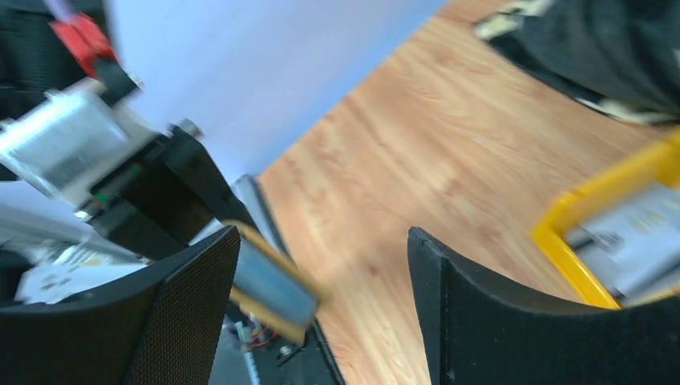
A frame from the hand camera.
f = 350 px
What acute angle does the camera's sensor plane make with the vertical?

48°

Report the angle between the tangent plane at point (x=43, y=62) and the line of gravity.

5°

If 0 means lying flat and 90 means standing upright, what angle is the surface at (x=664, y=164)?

86°

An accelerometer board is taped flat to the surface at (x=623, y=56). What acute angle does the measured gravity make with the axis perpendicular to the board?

82°

